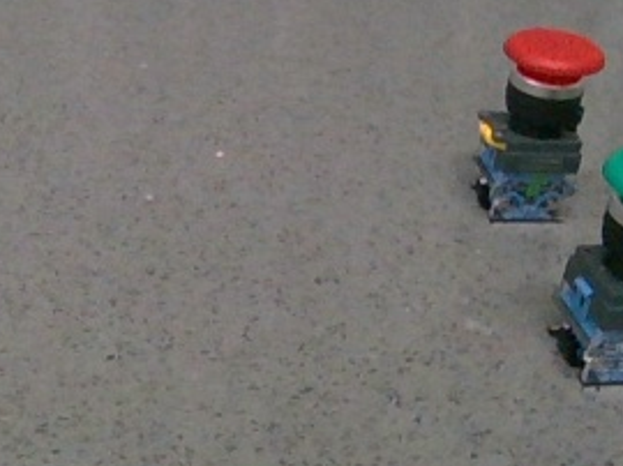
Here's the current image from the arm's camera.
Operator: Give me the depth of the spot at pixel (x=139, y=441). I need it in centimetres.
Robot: It's 28.4 cm away.
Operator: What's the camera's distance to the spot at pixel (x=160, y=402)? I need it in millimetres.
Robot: It's about 298 mm away.
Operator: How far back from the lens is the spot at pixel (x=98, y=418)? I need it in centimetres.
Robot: About 28.9 cm.
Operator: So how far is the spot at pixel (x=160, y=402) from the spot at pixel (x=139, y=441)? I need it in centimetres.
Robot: About 1.8 cm apart.
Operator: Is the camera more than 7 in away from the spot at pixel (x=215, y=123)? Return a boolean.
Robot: True
